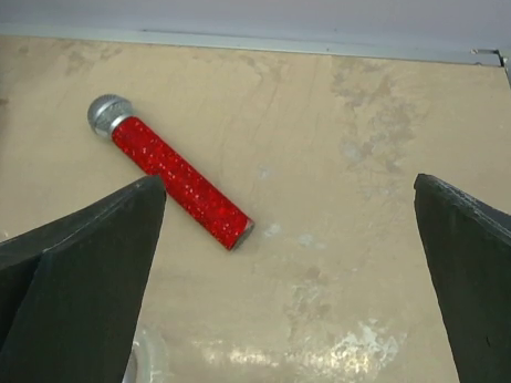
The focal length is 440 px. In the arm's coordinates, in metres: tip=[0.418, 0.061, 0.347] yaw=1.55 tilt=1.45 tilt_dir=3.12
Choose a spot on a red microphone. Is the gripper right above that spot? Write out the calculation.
Red microphone: at (112, 117)
Going straight down, the gripper lands at: (269, 333)
Offset right in the image ≈ -0.179 m
Offset up in the image ≈ 0.203 m
Image right, in the arm's axes = (cos(yaw), sin(yaw)) = (cos(1.55), sin(1.55)) = (0.021, 1.000)
Image up, in the arm's axes = (-sin(yaw), cos(yaw)) = (-1.000, 0.021)
Move = offset right × image right + offset up × image up = -0.179 × (0.021, 1.000) + 0.203 × (-1.000, 0.021) = (-0.207, -0.175) m
New position = tip + move = (0.418, 0.061) + (-0.207, -0.175) = (0.211, -0.114) m
Length of the move = √((-0.207)² + (-0.175)²) = 0.271 m
Lined up (within 0.02 m)? 0.271 ≥ 0.02, so no
